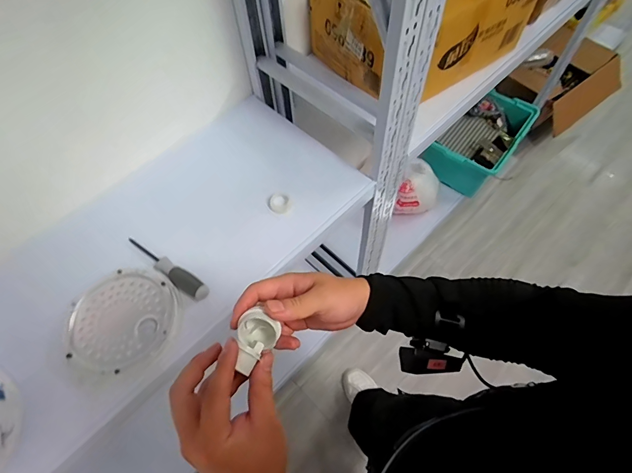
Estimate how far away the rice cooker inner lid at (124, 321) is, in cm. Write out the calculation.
Edges: (69, 319), (179, 319)
Actual size across the line of sight ≈ 19.0 cm
Size in the image = 179 − 69 = 110 px
Focal length ≈ 370 px
Depth = focal length × actual size ÷ size in the image = 370 × 19.0 ÷ 110 = 63.9 cm
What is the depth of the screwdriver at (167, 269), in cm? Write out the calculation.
Edges: (129, 241), (208, 294)
Actual size across the line of sight ≈ 17.5 cm
Size in the image = √((208 − 129)² + (294 − 241)²) = 95 px
Depth = focal length × actual size ÷ size in the image = 370 × 17.5 ÷ 95 = 68.2 cm
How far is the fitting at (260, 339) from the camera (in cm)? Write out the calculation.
Edges: (278, 321), (236, 370)
Actual size across the line of sight ≈ 6.2 cm
Size in the image = √((278 − 236)² + (370 − 321)²) = 65 px
Depth = focal length × actual size ÷ size in the image = 370 × 6.2 ÷ 65 = 35.3 cm
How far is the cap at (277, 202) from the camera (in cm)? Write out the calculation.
Edges: (267, 203), (289, 203)
Actual size across the line of sight ≈ 4.4 cm
Size in the image = 289 − 267 = 22 px
Depth = focal length × actual size ÷ size in the image = 370 × 4.4 ÷ 22 = 74.0 cm
